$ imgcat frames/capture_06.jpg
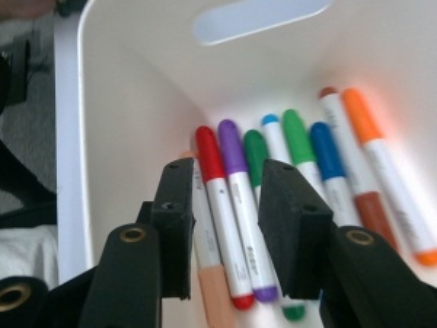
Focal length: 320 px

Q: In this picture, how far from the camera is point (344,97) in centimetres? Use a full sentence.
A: Point (344,97) sits 24.9 centimeters from the camera.
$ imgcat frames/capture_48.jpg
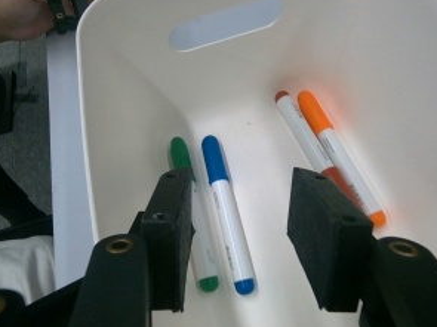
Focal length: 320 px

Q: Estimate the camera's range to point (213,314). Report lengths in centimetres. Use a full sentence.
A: Point (213,314) lies at roughly 23.2 centimeters from the camera.
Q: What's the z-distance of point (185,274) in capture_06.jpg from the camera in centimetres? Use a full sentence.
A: The depth of point (185,274) in capture_06.jpg is 7.6 centimeters.
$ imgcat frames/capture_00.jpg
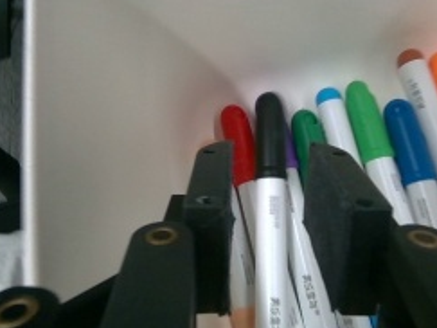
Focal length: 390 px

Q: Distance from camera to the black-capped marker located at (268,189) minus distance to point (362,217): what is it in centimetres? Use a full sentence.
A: Measured from the camera, the black-capped marker located at (268,189) sits behind point (362,217) by 11.9 centimeters.
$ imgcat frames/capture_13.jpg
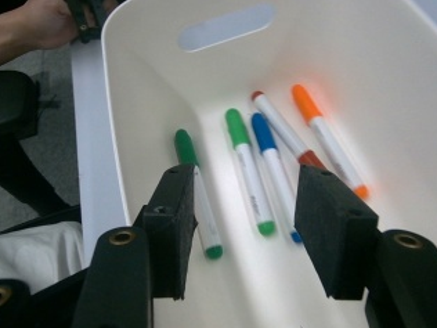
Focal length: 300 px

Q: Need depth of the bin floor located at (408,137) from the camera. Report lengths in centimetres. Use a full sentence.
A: The bin floor located at (408,137) has a depth from the camera of 21.3 centimeters.
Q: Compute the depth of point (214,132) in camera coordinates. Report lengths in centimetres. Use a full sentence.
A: The camera sees point (214,132) at a depth of 31.8 centimeters.
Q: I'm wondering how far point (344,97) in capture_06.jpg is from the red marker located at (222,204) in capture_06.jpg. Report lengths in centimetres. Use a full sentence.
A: The red marker located at (222,204) in capture_06.jpg and point (344,97) in capture_06.jpg sit about 12.6 centimeters from each other.
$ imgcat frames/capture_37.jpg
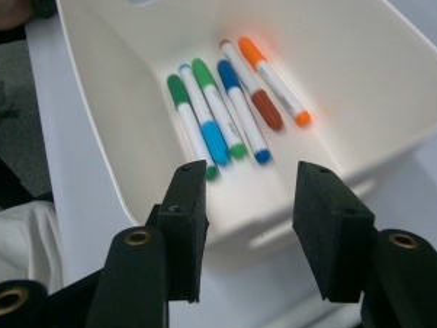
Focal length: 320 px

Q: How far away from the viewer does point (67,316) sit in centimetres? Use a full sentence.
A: The depth of point (67,316) is 6.2 centimeters.
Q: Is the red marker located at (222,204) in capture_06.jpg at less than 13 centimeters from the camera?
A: no
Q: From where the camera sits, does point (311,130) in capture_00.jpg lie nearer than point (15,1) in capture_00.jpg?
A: yes
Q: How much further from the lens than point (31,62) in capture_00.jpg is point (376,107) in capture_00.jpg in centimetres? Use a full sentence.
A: The distance from the camera to point (376,107) in capture_00.jpg minus the distance to point (31,62) in capture_00.jpg comes out to 11.4 centimeters.
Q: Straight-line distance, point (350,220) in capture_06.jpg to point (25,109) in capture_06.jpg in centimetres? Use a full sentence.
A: Between point (350,220) in capture_06.jpg and point (25,109) in capture_06.jpg, the distance is 124.5 centimeters.
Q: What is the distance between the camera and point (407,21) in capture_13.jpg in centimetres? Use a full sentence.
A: Looking through the camera, point (407,21) in capture_13.jpg is about 17.7 centimeters away.
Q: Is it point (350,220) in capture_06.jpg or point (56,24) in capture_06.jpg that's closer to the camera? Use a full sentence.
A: Weighing point (350,220) in capture_06.jpg against point (56,24) in capture_06.jpg for camera distance, the nearer is point (350,220) in capture_06.jpg.
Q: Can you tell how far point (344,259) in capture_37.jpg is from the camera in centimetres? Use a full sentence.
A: Point (344,259) in capture_37.jpg is at a depth of 7.5 centimeters.
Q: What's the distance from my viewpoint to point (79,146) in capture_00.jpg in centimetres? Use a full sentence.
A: The estimated depth of point (79,146) in capture_00.jpg from the camera is 10.2 centimeters.
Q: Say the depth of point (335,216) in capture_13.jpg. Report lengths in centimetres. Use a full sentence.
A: Point (335,216) in capture_13.jpg has a depth from the camera of 7.6 centimeters.
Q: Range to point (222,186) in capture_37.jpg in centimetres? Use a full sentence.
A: The photo places point (222,186) in capture_37.jpg at a depth of 29.8 centimeters.
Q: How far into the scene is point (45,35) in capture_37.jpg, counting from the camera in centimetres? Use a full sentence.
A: Point (45,35) in capture_37.jpg is at a depth of 43.1 centimeters.
